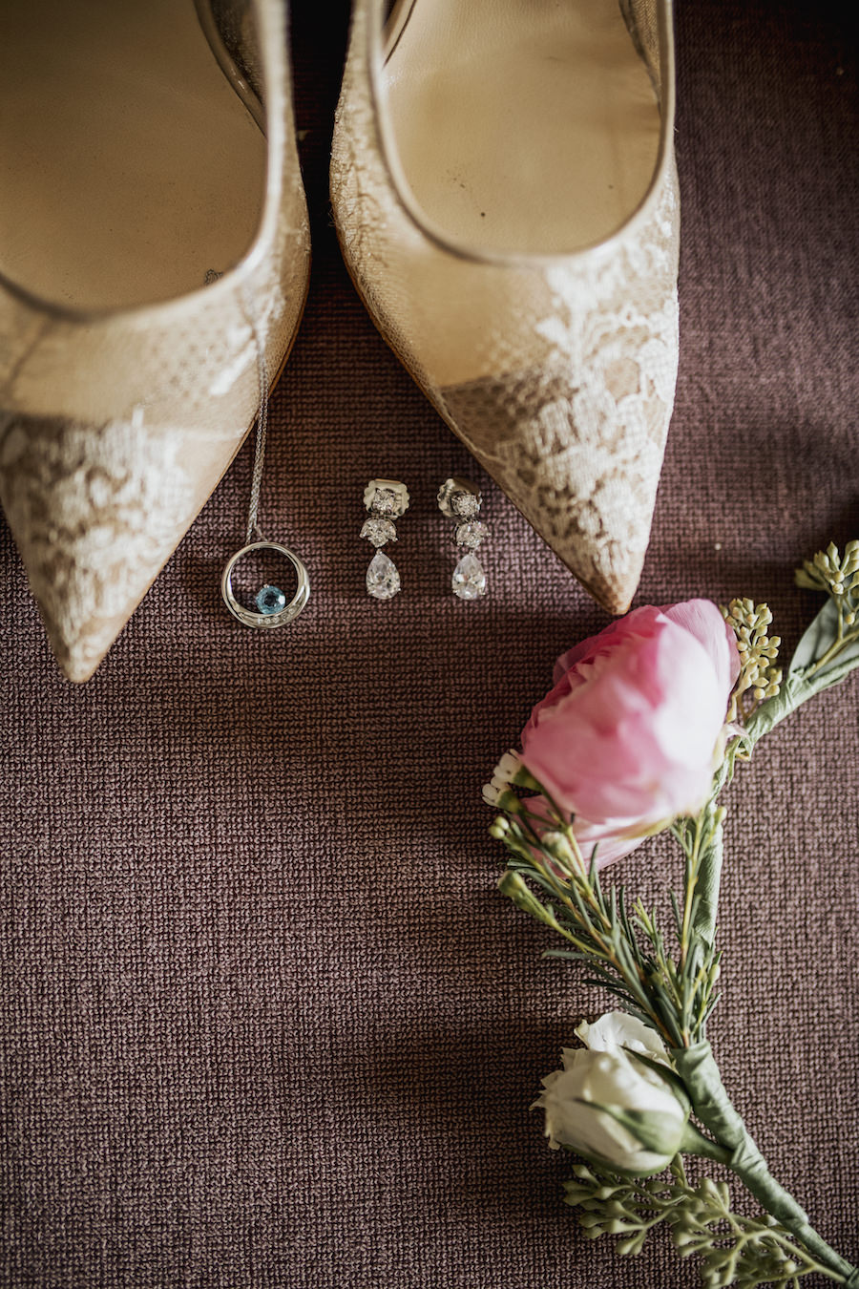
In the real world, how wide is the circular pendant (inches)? 0.8 inches.
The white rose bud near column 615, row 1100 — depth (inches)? 8.5 inches.
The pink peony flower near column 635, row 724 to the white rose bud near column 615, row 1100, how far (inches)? 3.0 inches.
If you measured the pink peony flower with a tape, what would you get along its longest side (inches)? 2.0 inches.
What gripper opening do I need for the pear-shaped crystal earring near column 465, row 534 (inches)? 0.3 inches.
